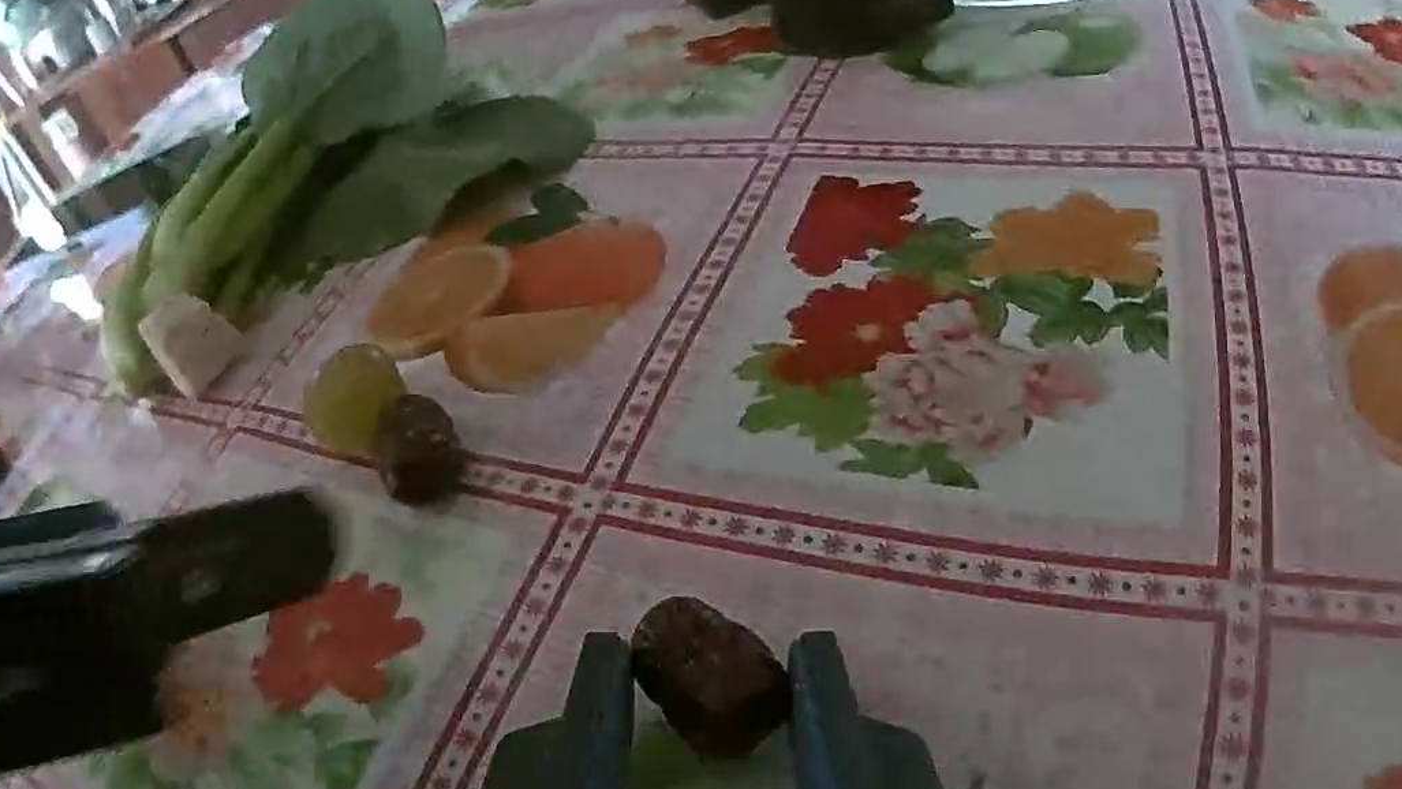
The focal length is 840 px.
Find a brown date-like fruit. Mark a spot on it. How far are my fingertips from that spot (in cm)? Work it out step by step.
Where the fingertips would meet: at (706, 673), depth ~ 12.9 cm
Brown date-like fruit: at (709, 676), depth ~ 11.9 cm
Forward = object depth - fingertip depth = 11.9 - 12.9 = -1.0 cm
Right of the fingertips ~ 0.0 cm
Down from the fingertips ~ -0.3 cm
Distance = sqrt(forward**2 + right**2 + down**2) = sqrt((-1.0)**2 + 0.0**2 + (-0.3)**2) = 1.0 cm
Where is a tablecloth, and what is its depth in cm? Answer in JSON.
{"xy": [1389, 624], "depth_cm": 9.5}
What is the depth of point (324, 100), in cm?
27.3
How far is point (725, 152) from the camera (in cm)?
23.7
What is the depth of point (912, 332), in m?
0.170
